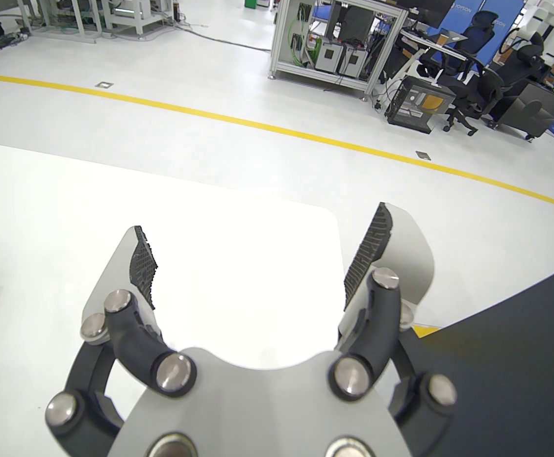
Q: please estimate depth for point x=391, y=69
A: 2.39 meters
B: 1.31 meters
C: 4.37 meters
A: A
Q: please estimate depth for point x=186, y=74
A: 3.39 meters
B: 5.08 meters
C: 2.27 meters
D: 7.61 meters
A: C
Q: please estimate depth for point x=277, y=82
A: 1.14 meters
B: 1.70 meters
C: 2.53 meters
A: C
Q: please estimate depth for point x=40, y=45
A: 11.11 meters
B: 2.30 meters
C: 24.41 meters
D: 5.06 meters
A: B
Q: please estimate depth for point x=66, y=42
A: 2.43 meters
B: 1.43 meters
A: A
